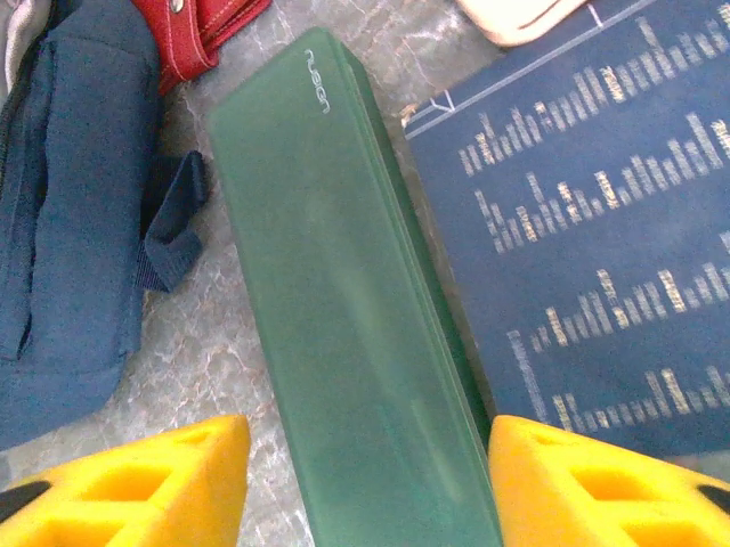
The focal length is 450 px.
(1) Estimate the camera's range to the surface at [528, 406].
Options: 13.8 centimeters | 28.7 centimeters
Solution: 13.8 centimeters
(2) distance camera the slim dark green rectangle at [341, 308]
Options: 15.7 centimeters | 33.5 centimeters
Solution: 15.7 centimeters
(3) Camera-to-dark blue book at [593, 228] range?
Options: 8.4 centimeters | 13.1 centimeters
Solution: 13.1 centimeters
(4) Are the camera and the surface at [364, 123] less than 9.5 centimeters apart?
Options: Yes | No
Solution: No
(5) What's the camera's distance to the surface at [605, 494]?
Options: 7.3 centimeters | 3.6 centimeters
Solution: 7.3 centimeters
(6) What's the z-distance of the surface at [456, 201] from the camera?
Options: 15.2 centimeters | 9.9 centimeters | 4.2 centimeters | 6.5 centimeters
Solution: 15.2 centimeters
